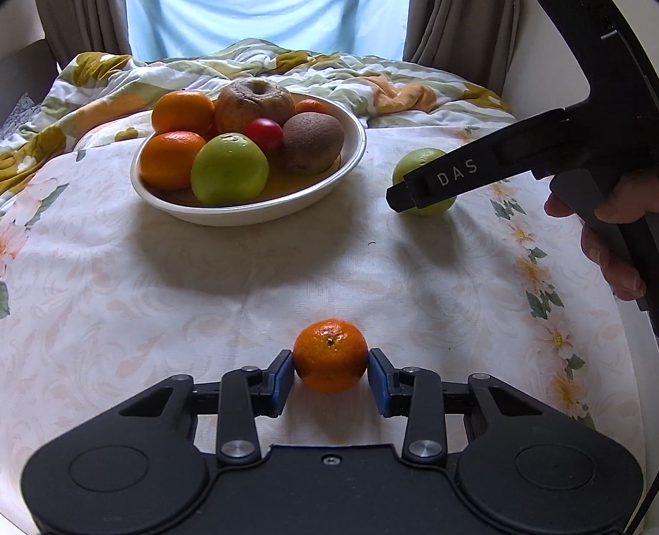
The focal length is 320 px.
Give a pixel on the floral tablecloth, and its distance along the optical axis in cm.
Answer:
(204,286), 18.5 cm

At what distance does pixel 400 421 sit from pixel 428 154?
0.17 m

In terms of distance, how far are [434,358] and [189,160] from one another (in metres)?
0.21

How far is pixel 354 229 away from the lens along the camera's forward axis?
0.717 ft

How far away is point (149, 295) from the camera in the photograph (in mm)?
179

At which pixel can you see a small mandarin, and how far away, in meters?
(331, 355), 0.127 meters

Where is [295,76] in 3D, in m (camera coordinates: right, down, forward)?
(-0.105, -0.593, 0.849)

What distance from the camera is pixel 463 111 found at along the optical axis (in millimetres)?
744

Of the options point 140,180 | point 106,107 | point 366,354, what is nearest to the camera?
point 366,354

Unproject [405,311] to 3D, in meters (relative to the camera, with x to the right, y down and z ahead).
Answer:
(0.045, 0.026, 0.182)

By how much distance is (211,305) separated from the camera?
0.584 feet

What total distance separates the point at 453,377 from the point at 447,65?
136.6 centimetres

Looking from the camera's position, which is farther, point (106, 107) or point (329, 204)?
point (106, 107)

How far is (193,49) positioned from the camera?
1126 mm

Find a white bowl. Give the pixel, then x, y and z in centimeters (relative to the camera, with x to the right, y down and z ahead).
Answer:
[353,129], at (2.0, -11.6, 24.8)

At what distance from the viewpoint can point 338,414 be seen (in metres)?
0.14

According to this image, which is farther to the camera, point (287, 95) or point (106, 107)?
point (106, 107)

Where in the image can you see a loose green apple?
(417, 163)

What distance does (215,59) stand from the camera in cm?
91.5

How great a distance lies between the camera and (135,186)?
7.60 inches

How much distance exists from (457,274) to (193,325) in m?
0.17
